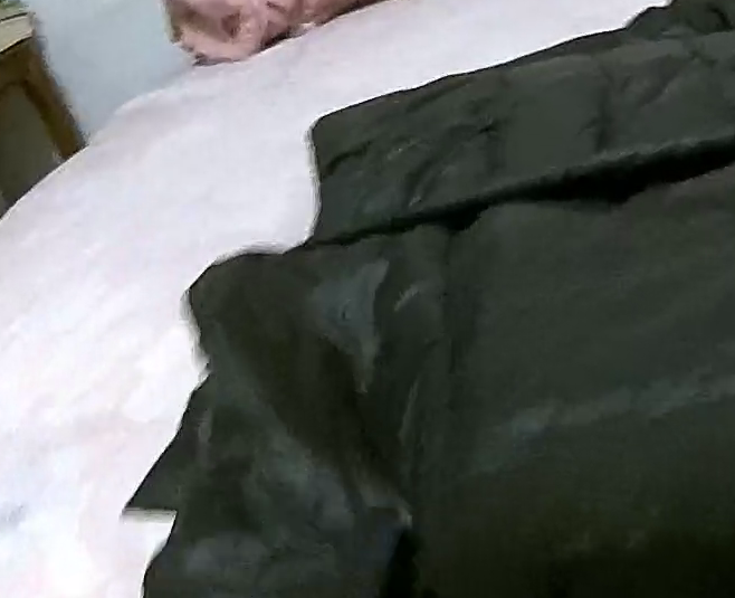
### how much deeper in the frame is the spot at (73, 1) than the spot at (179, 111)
around 57.5 cm

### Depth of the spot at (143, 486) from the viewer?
around 22.4 cm

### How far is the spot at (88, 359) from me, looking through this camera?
around 33.2 cm

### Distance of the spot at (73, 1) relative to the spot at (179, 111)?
around 86.9 cm

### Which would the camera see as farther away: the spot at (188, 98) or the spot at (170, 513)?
the spot at (188, 98)

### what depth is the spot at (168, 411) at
around 26.1 cm

